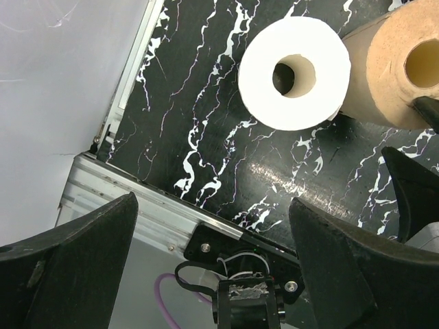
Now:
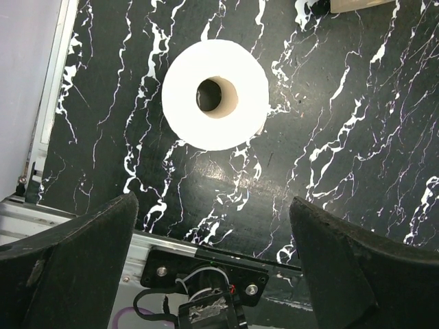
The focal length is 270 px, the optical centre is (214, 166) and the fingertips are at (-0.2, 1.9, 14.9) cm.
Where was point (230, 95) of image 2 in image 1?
[307, 77]
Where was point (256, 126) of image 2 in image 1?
[330, 110]
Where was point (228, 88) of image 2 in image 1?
[306, 70]
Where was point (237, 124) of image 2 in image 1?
[312, 105]
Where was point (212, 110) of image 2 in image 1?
[285, 93]
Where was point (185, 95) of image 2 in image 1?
[263, 71]
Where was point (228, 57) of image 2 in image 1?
[313, 35]
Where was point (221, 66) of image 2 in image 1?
[304, 44]
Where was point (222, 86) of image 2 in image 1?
[297, 70]
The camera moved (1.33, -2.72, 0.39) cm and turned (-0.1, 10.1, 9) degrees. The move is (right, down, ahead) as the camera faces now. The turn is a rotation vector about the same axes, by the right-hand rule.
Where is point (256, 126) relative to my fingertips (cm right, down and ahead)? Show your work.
Match in image 1: (330, 110)
Lens distortion: small
Without the rotation = (330, 110) rotated by (0.1, -10.1, -9) degrees = (268, 100)
Disparity in y = 100 - 126 = -26 px
Pixels from centre = 100 - 166 = -66 px
Depth = (focal length * move down - pixels from centre * move ahead) / disparity = (270 * (-2.72) - (-66) * 0.39) / (-26) = (-734.4 - (-25.74)) / (-26) = -708.66 / (-26) = 27.3 cm
Right of the camera = (x - centre x) * depth / focal length = (256 - 214) * 27.3 / 270 = 4.2 cm
Down from the camera = (y - centre y) * depth / focal length = (126 - 166) * 27.3 / 270 = -4.0 cm
From the fingertips = (right, down, depth) - fingertips = (4.2, -4.0, 27.3) - (-0.2, 1.9, 14.9) = (4.4, -5.9, 12.4) cm
Between the fingers? no
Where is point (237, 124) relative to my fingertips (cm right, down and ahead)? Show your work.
Match in image 1: (312, 105)
Lens distortion: small
Without the rotation = (312, 105) rotated by (0.1, -10.1, -9) degrees = (251, 97)
Disparity in y = 97 - 124 = -27 px
Pixels from centre = 97 - 166 = -69 px
Depth = (focal length * move down - pixels from centre * move ahead) / disparity = (270 * (-2.72) - (-69) * 0.39) / (-27) = (-734.4 - (-26.91)) / (-27) = -707.49 / (-27) = 26.2 cm
Right of the camera = (x - centre x) * depth / focal length = (237 - 214) * 26.2 / 270 = 2.2 cm
Down from the camera = (y - centre y) * depth / focal length = (124 - 166) * 26.2 / 270 = -4.1 cm
From the fingertips = (right, down, depth) - fingertips = (2.2, -4.1, 26.2) - (-0.2, 1.9, 14.9) = (2.4, -6.0, 11.3) cm
Between the fingers? no
